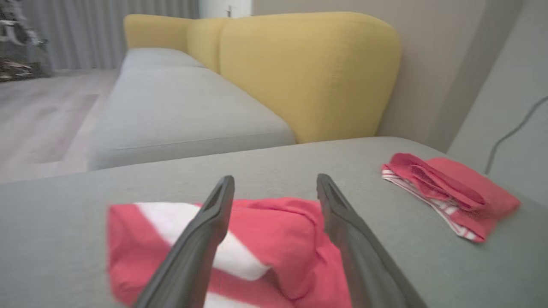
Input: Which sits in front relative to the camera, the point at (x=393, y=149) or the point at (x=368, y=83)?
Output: point at (x=393, y=149)
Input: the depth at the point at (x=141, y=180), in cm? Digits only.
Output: 31.0
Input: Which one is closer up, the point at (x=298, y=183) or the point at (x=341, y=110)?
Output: point at (x=298, y=183)
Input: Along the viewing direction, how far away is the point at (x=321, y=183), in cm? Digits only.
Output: 10.1
